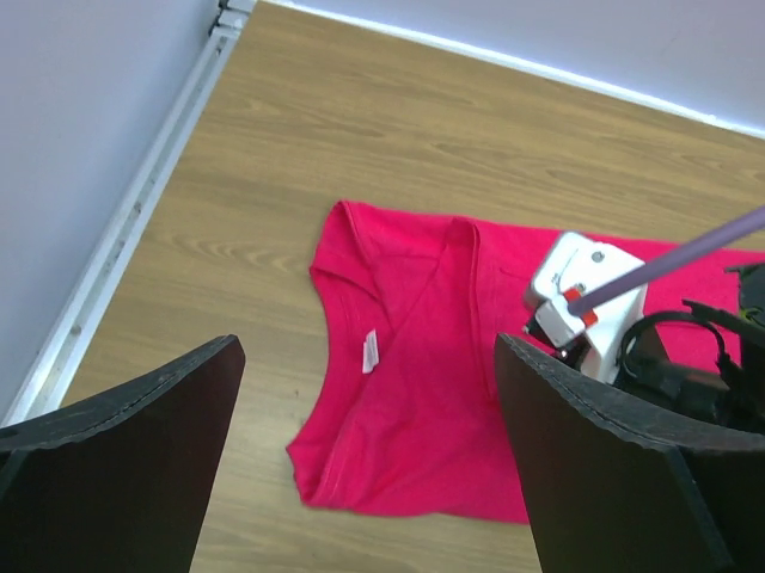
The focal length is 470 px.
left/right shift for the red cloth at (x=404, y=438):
Right 2.0cm.
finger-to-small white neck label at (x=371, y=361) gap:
21.9cm.
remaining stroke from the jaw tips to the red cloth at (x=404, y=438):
5.1cm.
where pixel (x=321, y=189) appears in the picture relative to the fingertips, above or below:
Above.
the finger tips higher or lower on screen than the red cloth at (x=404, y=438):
Higher.
